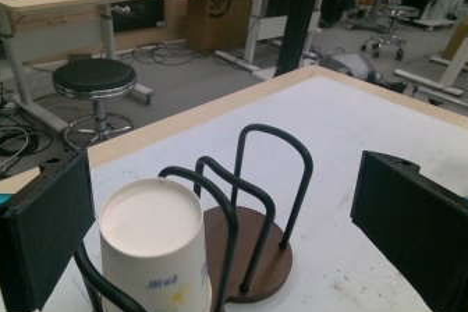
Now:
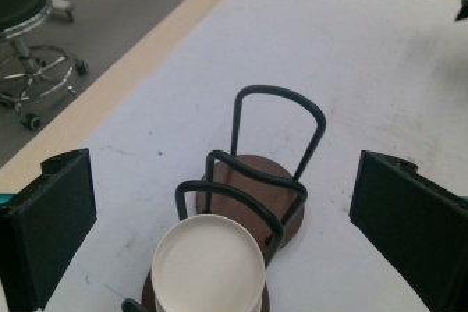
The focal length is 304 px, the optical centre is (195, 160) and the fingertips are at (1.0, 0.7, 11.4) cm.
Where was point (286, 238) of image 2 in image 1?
[258, 289]
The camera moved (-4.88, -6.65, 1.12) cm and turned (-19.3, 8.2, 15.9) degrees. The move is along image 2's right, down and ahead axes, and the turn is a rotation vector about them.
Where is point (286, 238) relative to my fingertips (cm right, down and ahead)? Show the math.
In image 1: (258, 289)
Lens distortion: small
Without the rotation = (258, 289) rotated by (19.3, -8.2, -15.9) degrees = (227, 165)
Shift in y = 165 - 238 = -73 px
Pixels from centre = 165 - 160 = 5 px
Depth = (focal length × move down - pixels from centre × move ahead) / shift = (304 × (-6.65) - 5 × 1.12) / (-73) = (-2021.6 - 5.6) / (-73) = -2027.2 / (-73) = 27.8 cm
Right of the camera ≈ 8.4 cm
Down from the camera ≈ 7.3 cm
Offset = (right, down, depth) - fingertips = (8.4, 7.3, 27.8) - (1.0, 0.7, 11.4) = (7.4, 6.6, 16.4) cm
Is that point where the fingertips would close? no
